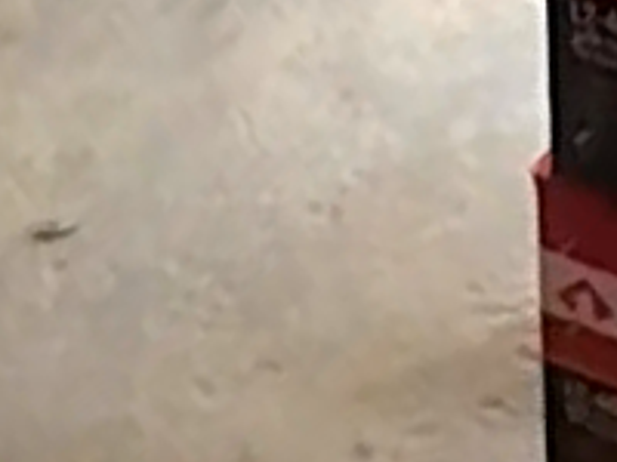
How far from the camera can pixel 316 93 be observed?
1507mm

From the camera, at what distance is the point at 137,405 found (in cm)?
128.5

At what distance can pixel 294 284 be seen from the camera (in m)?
1.343

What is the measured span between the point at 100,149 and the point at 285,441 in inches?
13.24

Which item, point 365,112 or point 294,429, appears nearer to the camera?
point 294,429

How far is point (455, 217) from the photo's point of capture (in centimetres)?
136.8

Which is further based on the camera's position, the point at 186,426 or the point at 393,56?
the point at 393,56

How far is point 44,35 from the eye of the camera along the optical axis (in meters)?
1.579

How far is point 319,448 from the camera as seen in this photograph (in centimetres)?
122.4

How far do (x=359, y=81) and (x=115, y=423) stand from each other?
1.281 feet

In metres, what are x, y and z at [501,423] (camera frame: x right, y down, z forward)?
(0.125, 0.125, 1.214)

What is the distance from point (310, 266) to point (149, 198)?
0.487 ft

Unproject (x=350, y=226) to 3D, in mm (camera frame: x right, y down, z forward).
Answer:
(31, -3, 1380)

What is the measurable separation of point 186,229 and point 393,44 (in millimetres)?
270

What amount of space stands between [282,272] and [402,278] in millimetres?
87

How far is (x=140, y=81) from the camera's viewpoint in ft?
5.000

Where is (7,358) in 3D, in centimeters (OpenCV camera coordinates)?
(-20.7, 8.8, 132.5)

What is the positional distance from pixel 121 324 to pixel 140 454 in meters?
0.119

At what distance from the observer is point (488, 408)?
48.24 inches

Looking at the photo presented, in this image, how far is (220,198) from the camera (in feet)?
4.664
